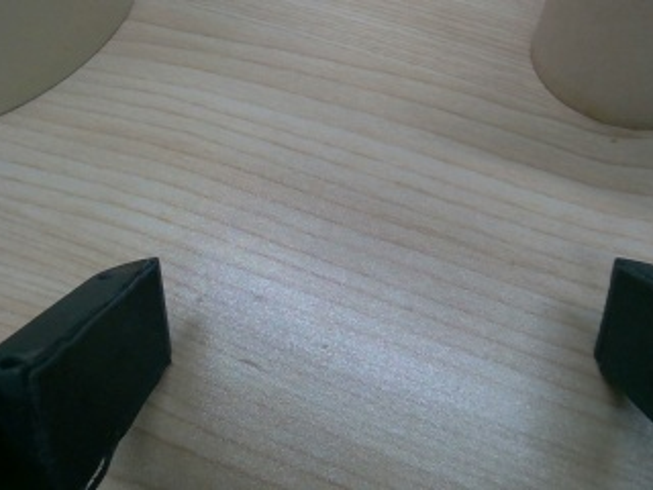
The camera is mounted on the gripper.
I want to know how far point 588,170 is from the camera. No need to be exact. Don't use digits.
Twelve centimetres
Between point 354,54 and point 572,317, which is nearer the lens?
Point 572,317
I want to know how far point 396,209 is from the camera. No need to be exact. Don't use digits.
Eleven centimetres
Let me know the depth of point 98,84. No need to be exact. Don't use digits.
Fourteen centimetres
